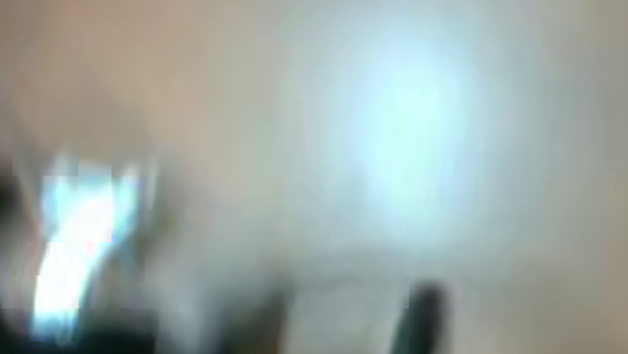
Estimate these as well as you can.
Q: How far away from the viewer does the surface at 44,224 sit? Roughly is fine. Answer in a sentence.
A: Its depth is about 51 centimeters.
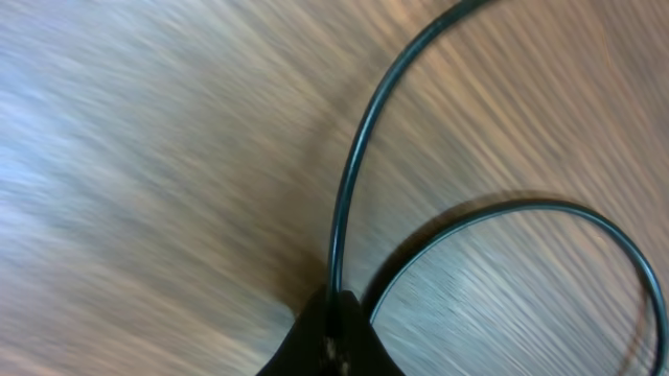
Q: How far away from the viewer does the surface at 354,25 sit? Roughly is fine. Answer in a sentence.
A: Its depth is about 8 centimeters.
